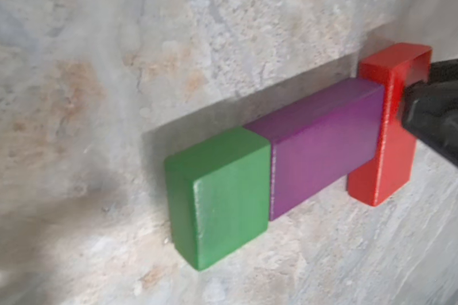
1. Between the green block at [219, 174] and the purple block at [322, 133], what's closest to the camera? Tell me briefly.
Closer: the green block
2. Quick check: the green block at [219, 174] wider than 0.08 m? True or false?
False
